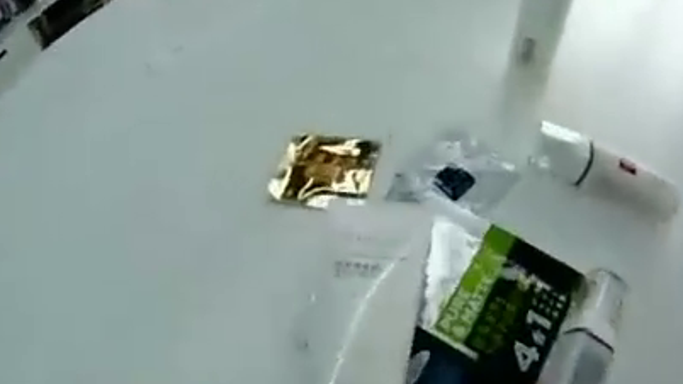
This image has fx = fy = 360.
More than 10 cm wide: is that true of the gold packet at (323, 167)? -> Nope.
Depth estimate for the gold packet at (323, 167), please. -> About 9.5 in.
